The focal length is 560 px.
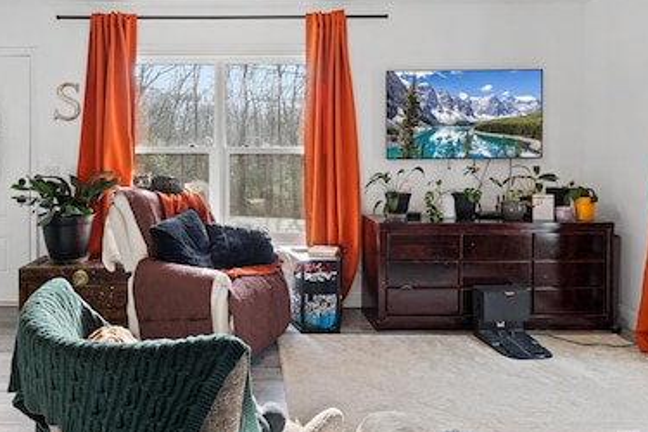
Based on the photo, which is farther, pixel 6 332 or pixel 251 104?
pixel 251 104

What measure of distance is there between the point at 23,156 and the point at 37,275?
1.20 meters

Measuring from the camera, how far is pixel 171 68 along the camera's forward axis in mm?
4367

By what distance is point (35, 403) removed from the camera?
1292 millimetres

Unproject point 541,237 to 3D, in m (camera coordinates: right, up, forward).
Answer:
(1.50, -0.13, 4.22)

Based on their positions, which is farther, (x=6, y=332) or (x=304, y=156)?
(x=304, y=156)

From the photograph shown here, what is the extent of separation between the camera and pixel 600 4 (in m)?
4.51

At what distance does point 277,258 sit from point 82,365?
2.76 meters

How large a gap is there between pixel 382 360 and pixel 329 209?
49.9 inches

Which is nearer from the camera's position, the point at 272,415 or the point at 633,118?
the point at 272,415

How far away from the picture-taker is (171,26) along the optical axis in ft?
14.0

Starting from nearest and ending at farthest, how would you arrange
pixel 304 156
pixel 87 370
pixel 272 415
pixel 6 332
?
pixel 87 370 → pixel 272 415 → pixel 6 332 → pixel 304 156

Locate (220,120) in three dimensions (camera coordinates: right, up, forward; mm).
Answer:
(-859, 792, 4453)

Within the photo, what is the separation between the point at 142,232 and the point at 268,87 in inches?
67.3

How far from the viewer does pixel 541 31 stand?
4.68 meters

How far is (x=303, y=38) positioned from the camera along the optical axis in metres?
4.42

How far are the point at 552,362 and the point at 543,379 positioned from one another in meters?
0.31

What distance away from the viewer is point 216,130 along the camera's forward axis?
4453mm

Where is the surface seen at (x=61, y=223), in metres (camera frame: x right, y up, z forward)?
(-1.86, -0.06, 3.73)

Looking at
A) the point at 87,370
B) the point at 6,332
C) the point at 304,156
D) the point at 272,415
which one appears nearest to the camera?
the point at 87,370

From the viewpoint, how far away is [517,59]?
4674 mm

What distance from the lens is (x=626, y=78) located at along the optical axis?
4.30 metres

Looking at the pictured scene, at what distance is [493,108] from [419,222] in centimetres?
123
